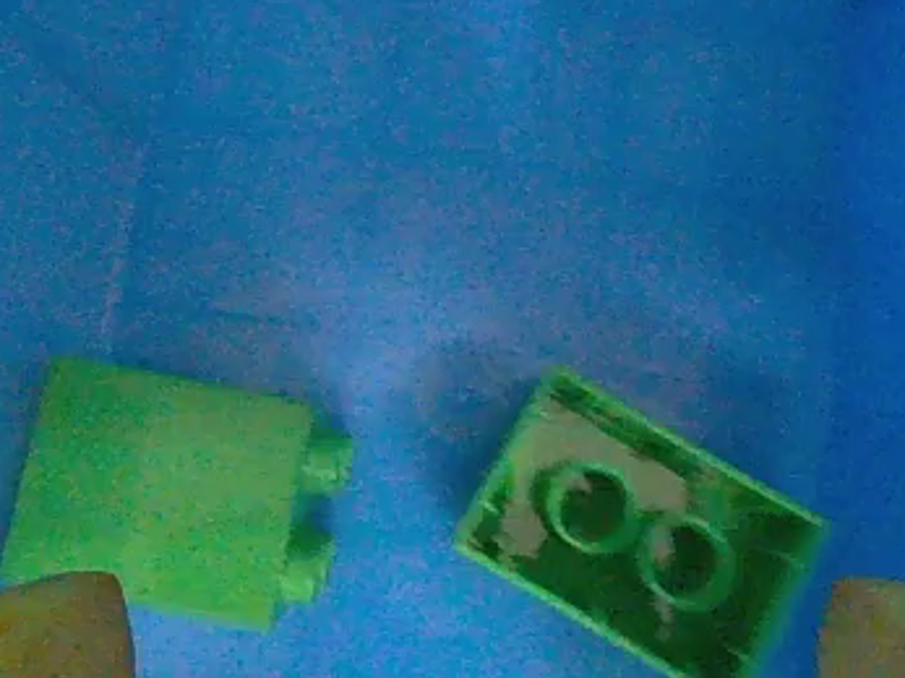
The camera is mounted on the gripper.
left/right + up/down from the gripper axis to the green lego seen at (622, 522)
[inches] Right by 0.9 in, then down by 1.3 in
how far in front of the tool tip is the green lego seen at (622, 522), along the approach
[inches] 2.0 in
